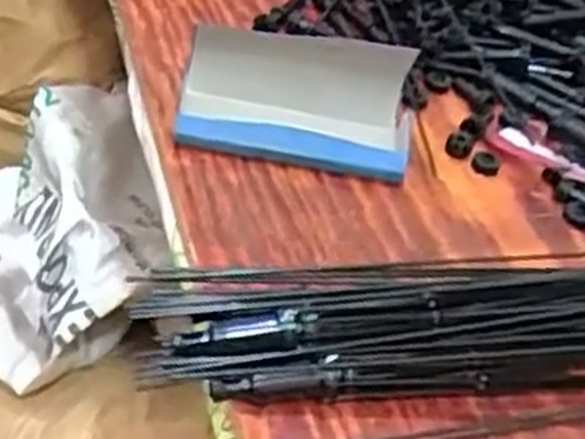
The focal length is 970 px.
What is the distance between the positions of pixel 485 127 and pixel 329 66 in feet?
0.412

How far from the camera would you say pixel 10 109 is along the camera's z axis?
1.334 m

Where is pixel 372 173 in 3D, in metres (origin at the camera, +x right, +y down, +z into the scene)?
(0.055, -0.032, 0.692)

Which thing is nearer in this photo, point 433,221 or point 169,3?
point 433,221

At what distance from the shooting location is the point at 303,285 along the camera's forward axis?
0.568 meters

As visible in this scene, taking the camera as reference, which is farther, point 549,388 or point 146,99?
point 146,99

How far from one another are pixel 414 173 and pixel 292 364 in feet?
0.744

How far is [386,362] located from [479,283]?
7.4 cm

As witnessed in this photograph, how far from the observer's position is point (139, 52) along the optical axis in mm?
768

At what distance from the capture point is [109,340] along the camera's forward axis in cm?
109.3

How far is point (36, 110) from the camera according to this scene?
3.652 ft

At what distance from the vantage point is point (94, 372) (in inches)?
41.69

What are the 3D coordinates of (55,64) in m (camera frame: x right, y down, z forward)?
(-0.328, -0.215, 1.315)

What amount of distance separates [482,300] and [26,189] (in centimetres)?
69.3

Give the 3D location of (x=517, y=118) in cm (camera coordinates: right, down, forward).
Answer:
(16.8, -7.7, 76.9)

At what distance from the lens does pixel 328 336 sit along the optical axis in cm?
54.0

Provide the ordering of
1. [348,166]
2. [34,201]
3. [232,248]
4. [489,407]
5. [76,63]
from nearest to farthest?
[489,407], [232,248], [348,166], [34,201], [76,63]

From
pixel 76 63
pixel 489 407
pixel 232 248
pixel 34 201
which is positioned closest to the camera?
pixel 489 407

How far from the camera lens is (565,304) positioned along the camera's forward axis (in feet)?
1.896

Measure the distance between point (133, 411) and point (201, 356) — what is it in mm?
471

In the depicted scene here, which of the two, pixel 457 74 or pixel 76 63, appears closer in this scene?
pixel 457 74

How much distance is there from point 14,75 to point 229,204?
774 mm

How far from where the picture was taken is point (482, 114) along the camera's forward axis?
0.767 meters
